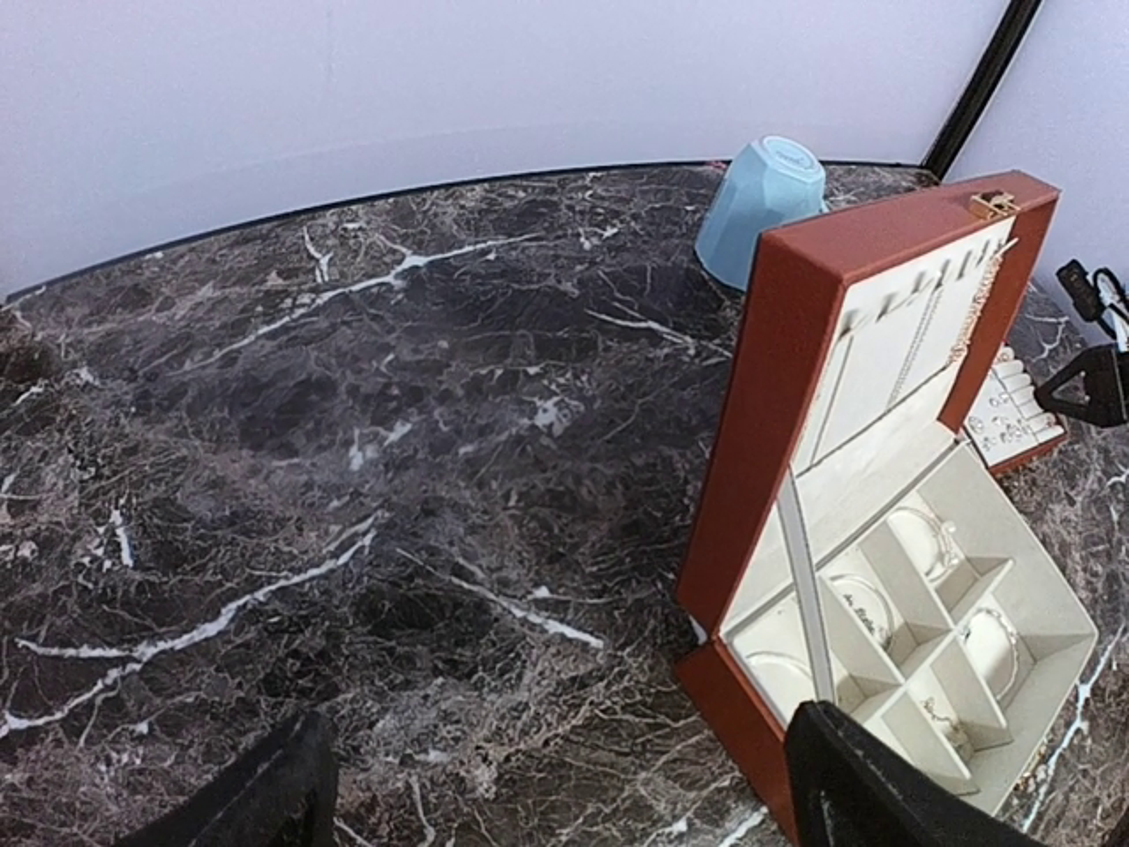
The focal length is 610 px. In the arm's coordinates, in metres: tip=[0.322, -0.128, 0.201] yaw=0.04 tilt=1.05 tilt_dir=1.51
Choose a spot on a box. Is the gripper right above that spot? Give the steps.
Box: pixel (865, 572)
Going straight down, the gripper lands at: (493, 782)
Error right in the picture ≈ 0.221 m
Error up in the picture ≈ 0.109 m
Picture right, in the arm's axes = (cos(yaw), sin(yaw)) = (cos(0.04), sin(0.04)) = (0.999, 0.040)
Picture up, in the arm's axes = (-sin(yaw), cos(yaw)) = (-0.040, 0.999)
Move = error right × picture right + error up × picture up = 0.221 × (0.999, 0.040) + 0.109 × (-0.040, 0.999) = (0.216, 0.118) m
Target = tip + move = (0.322, -0.128) + (0.216, 0.118) = (0.538, -0.010) m
Length of the move = √(0.216² + 0.118²) = 0.246 m
Lined up (within 0.02 m)? 0.246 ≥ 0.02, so no
